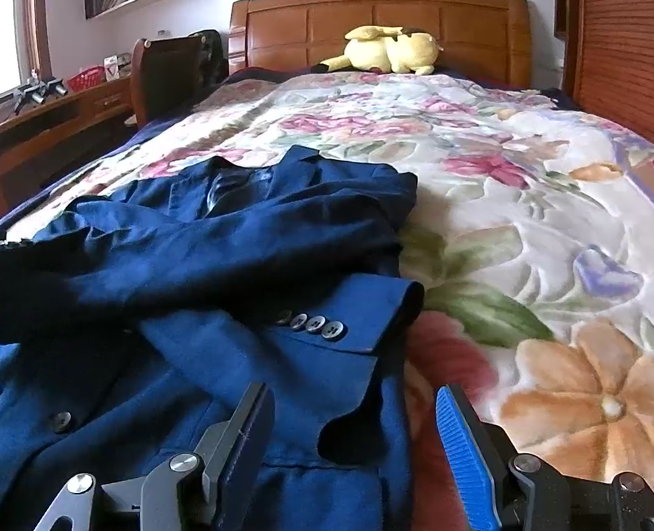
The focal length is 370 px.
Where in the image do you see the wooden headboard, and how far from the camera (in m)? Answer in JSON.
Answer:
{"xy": [377, 19], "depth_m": 1.427}

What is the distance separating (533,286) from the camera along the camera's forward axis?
0.267 meters

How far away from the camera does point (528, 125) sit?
727 millimetres

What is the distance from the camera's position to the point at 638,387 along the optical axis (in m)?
0.169

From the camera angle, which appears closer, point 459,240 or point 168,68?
point 459,240

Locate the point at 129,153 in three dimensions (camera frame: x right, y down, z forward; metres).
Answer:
(-0.532, -0.305, 0.863)

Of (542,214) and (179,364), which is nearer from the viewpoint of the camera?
(179,364)

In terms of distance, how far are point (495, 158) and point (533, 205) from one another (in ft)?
0.568

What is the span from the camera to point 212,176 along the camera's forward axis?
478mm

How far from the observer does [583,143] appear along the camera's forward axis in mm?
514

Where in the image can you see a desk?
(27, 122)

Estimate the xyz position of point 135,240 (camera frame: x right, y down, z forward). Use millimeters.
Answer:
(-159, -23, 279)

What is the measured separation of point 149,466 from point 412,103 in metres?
1.102

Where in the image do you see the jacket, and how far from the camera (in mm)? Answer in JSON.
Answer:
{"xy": [166, 308], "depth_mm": 239}

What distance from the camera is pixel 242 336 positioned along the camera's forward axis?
21.7 cm

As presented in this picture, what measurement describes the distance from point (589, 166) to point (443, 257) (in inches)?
14.93

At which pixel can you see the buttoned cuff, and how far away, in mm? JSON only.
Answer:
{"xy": [316, 326], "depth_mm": 221}

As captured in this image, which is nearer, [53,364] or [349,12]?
[53,364]

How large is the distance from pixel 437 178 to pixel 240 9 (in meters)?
1.687

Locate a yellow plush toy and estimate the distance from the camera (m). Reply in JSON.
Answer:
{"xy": [389, 49], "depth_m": 1.276}

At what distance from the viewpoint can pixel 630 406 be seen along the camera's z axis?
159mm

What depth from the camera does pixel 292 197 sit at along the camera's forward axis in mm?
308
